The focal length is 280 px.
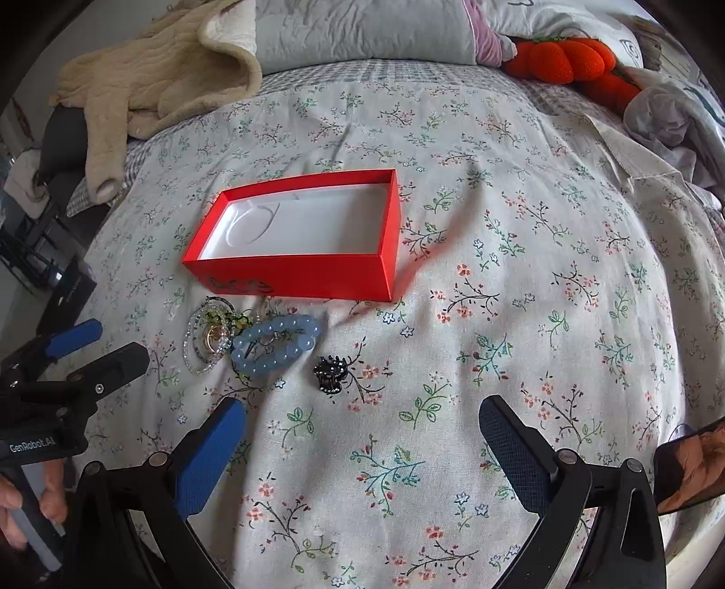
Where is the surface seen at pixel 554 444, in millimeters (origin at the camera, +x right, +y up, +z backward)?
(136, -89, -151)

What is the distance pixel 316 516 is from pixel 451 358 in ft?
0.475

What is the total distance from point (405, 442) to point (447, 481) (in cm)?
3.9

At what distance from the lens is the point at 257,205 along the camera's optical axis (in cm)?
24.2

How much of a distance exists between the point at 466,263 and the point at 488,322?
52 mm

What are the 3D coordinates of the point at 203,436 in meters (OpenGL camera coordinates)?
(-0.053, -0.039, -0.076)

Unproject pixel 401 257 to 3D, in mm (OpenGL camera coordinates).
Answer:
(32, 54, -237)

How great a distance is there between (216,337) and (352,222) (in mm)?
154

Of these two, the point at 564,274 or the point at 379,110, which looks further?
the point at 379,110

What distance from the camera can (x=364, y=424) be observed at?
0.175 m

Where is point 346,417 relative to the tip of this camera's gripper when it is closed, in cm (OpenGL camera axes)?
(-1.2, -2.9, -4.9)

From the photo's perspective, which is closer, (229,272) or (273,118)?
(229,272)

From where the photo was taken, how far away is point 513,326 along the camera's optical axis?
19.3 centimetres

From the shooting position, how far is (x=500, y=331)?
194 millimetres

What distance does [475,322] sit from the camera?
7.98 inches

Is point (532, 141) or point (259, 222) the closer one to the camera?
point (259, 222)

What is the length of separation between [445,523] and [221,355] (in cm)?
21.4

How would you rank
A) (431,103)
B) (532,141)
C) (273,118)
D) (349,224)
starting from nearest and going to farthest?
(349,224) < (532,141) < (431,103) < (273,118)

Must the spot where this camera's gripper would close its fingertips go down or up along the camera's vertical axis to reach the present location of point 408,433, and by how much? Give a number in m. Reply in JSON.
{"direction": "down", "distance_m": 0.037}

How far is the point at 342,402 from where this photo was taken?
0.186m

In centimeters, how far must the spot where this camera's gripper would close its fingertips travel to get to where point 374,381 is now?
6.2

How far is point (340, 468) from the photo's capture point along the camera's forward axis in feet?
0.527

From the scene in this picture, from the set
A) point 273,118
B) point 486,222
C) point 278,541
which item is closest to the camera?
point 278,541

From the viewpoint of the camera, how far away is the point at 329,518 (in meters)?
0.147

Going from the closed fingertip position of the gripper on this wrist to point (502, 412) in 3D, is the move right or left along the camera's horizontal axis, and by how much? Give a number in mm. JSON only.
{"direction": "right", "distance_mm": 49}

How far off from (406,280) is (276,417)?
14.0cm

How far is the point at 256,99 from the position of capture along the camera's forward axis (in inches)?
14.77
